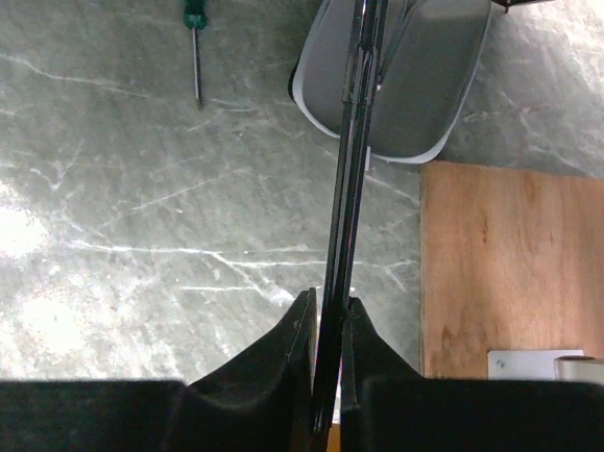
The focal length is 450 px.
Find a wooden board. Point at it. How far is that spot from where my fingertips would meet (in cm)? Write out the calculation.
Where the fingertips would meet: pixel (329, 304), depth ≈ 14.9 cm
Wooden board: pixel (525, 229), depth ≈ 42.9 cm
Ahead = object depth − fingertip depth = 42.9 − 14.9 = 28.0 cm
Right of the fingertips ≈ 17.5 cm
Down from the fingertips ≈ -3.6 cm
Distance = √(ahead² + right² + down²) = √(28.0² + 17.5² + (-3.6)²) = 33.2 cm
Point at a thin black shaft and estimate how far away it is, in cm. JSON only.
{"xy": [365, 47], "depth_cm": 10.7}
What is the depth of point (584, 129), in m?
0.478
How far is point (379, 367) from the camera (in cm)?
8.6
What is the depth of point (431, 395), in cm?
3.3
